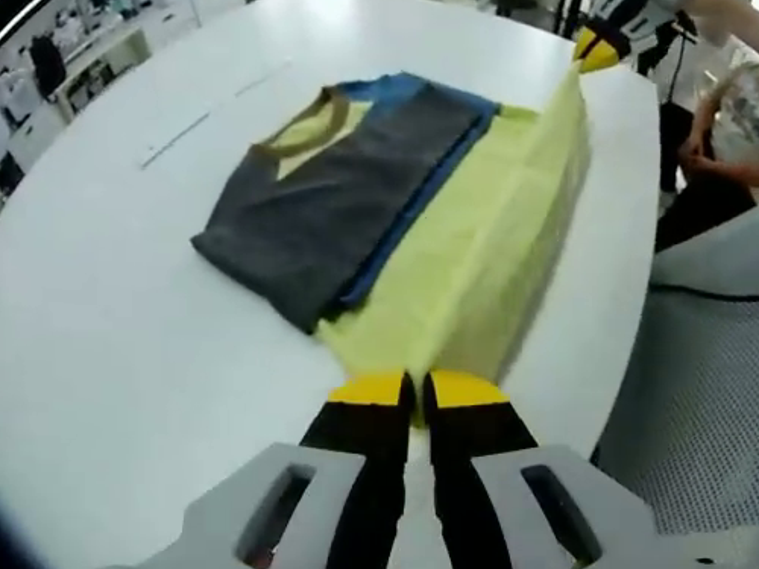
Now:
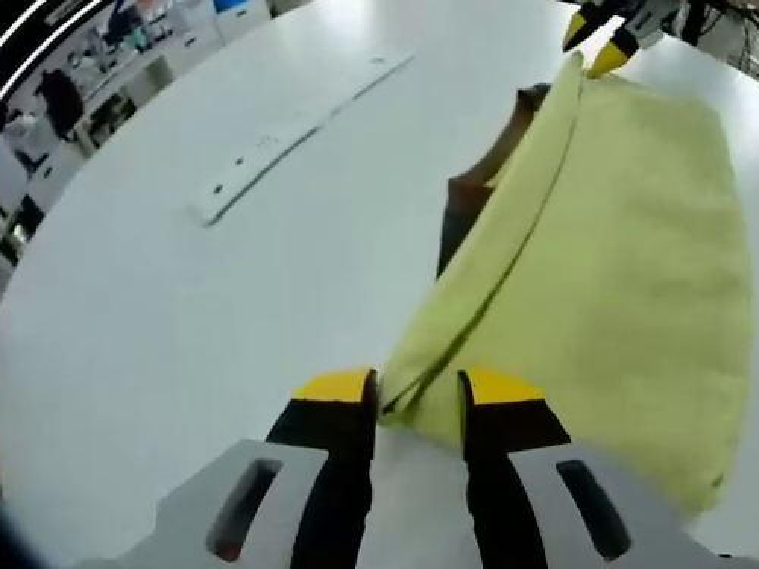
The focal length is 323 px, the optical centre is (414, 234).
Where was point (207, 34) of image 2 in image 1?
[184, 11]
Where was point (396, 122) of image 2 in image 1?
[252, 109]
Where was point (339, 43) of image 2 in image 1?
[256, 46]
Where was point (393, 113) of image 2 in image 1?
[254, 103]
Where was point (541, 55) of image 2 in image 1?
[382, 57]
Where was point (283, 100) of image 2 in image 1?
[203, 92]
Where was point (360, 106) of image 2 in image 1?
[240, 99]
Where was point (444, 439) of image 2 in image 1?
[200, 260]
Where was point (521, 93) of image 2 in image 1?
[325, 88]
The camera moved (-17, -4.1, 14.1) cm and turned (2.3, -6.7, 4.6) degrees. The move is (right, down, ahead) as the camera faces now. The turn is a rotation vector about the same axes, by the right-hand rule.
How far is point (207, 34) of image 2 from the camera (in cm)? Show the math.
Match in image 1: (184, 11)
Lens distortion: too large to triangulate
Depth ≈ 139.1 cm
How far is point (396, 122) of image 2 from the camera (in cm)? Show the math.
Match in image 1: (252, 109)
Lens distortion: too large to triangulate
Depth ≈ 26.1 cm
